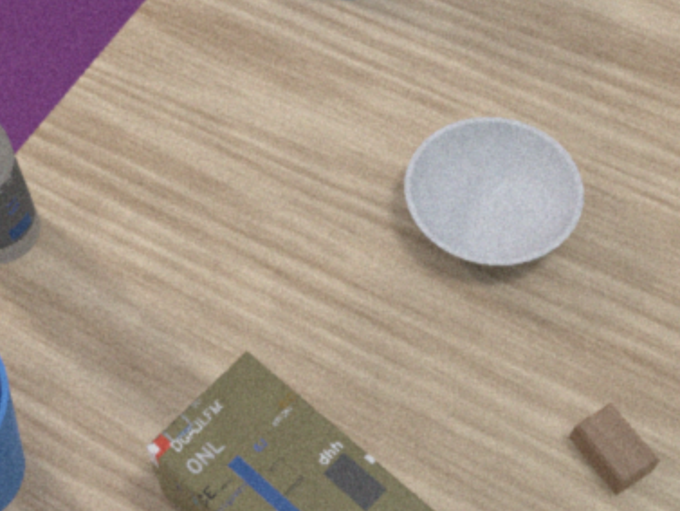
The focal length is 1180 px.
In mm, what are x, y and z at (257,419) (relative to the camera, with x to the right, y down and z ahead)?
(-38, 75, 533)

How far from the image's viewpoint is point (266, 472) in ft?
1.71

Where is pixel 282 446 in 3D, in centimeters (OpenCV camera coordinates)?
(-2.6, 8.6, 52.7)

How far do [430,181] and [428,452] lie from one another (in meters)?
0.16

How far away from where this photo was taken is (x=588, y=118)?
70.2cm

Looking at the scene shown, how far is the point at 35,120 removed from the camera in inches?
57.56

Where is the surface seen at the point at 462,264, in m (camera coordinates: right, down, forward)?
(0.067, 0.005, 0.651)

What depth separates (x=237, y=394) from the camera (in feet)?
1.77

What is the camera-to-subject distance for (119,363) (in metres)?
0.62

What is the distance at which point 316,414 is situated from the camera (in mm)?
535

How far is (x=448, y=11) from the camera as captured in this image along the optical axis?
0.74m

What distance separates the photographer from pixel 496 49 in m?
0.73

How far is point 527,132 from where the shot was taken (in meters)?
0.67
